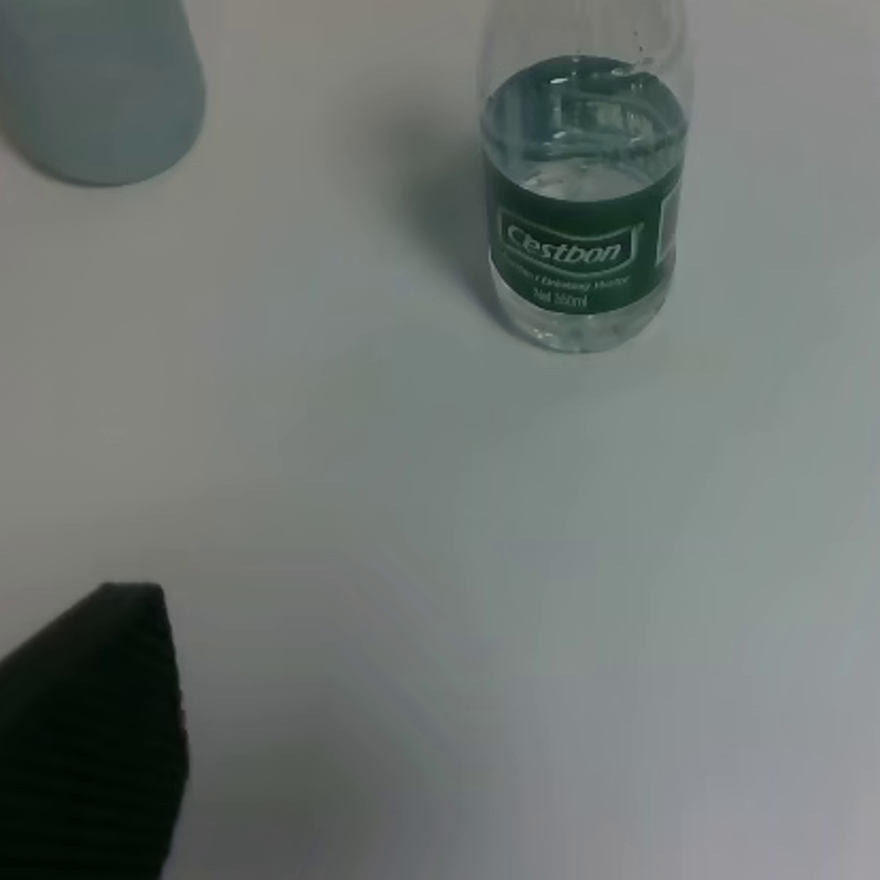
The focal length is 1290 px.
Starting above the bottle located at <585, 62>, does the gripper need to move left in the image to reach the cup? yes
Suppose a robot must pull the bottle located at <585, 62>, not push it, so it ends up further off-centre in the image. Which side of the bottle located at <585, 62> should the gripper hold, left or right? right
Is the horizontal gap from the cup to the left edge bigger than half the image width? no
